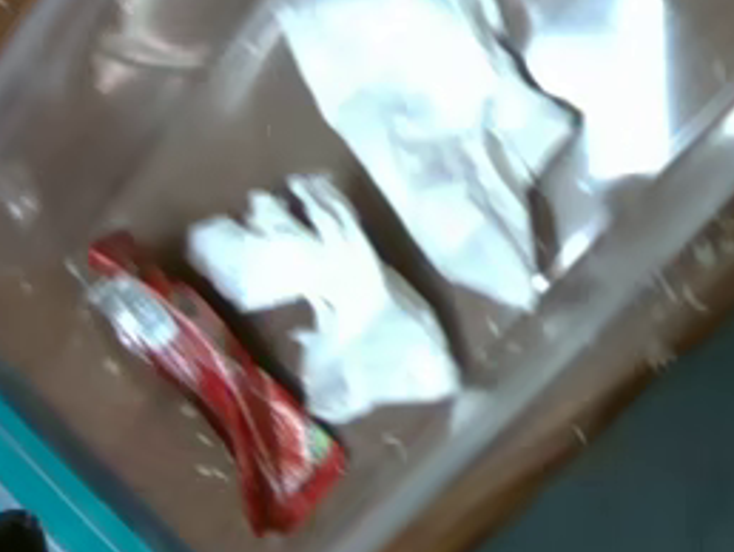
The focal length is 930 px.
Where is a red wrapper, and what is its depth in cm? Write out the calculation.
Location: (172, 331)
Endpoints: (91, 270), (314, 506)
Size in the image = sqrt((314 - 91)^2 + (506 - 270)^2) = 325 px
Real size: about 13.9 cm
Depth = focal length * real size / size in the image = 930 * 13.9 / 325 = 39.8 cm
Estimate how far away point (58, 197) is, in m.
0.39
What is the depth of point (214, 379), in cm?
37.0
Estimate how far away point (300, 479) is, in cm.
37.7
